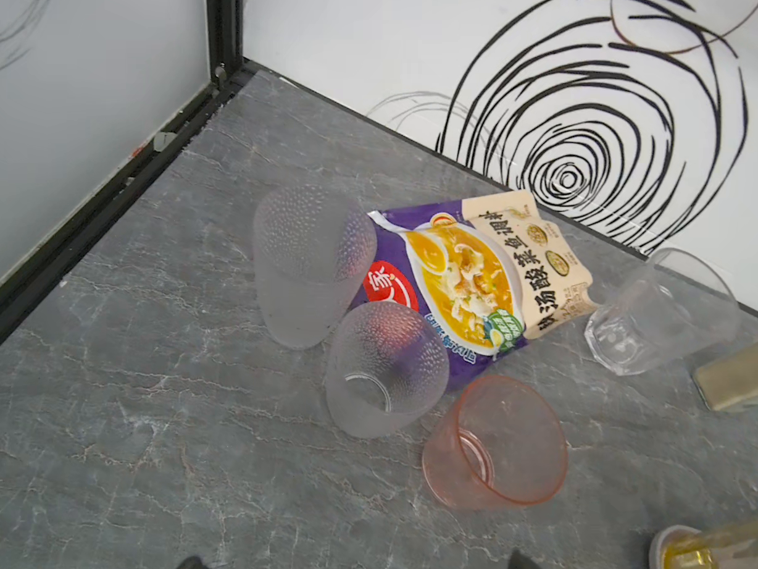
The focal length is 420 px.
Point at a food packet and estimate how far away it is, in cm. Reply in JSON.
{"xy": [476, 262], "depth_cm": 38.4}
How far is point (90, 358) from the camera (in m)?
0.281
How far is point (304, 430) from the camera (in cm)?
29.6
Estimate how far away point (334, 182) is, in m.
0.421
